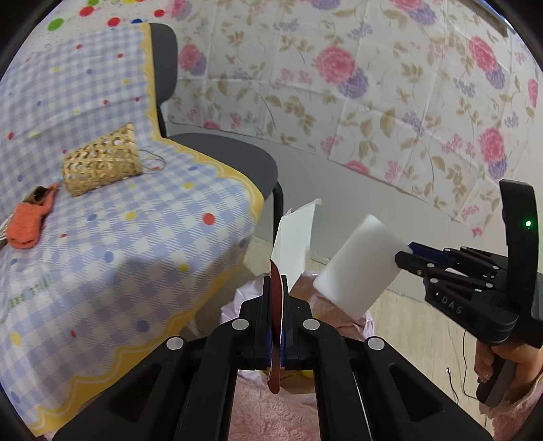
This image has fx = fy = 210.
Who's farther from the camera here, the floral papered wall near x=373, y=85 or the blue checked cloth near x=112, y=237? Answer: floral papered wall
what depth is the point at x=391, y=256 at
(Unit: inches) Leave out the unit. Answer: 7.7
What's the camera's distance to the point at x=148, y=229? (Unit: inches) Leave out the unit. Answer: 7.7
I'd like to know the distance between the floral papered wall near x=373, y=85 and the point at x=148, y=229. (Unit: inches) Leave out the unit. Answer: 22.2
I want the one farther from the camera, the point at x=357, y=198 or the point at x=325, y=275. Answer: point at x=357, y=198
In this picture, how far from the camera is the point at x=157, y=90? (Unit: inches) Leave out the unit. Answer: 14.6
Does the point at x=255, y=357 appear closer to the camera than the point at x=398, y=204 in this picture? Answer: yes
